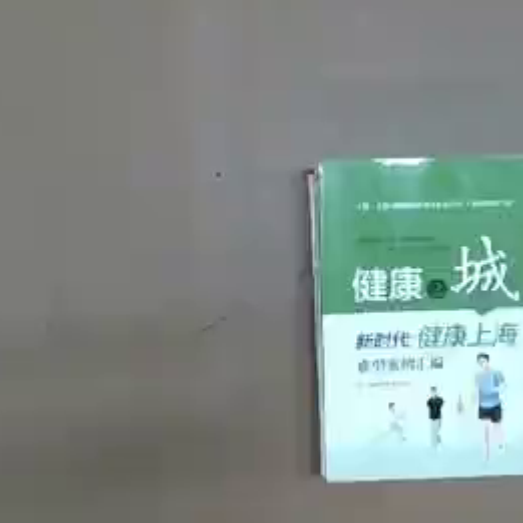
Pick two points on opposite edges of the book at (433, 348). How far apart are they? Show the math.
True size ≈ 23.7 cm
Edge pixels: (428, 159), (437, 478)
Apparent size = √((437 − 428)² + (478 − 159)²) = 319 px
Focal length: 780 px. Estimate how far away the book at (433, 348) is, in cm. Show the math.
Depth = focal length × true size ÷ apparent size = 780 × 23.7 ÷ 319 = 57.9 cm
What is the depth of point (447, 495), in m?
0.630
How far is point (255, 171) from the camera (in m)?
0.604
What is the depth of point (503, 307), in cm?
57.8
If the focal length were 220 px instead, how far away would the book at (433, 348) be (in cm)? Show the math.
Depth = focal length × true size ÷ apparent size = 220 × 23.7 ÷ 319 = 16.3 cm
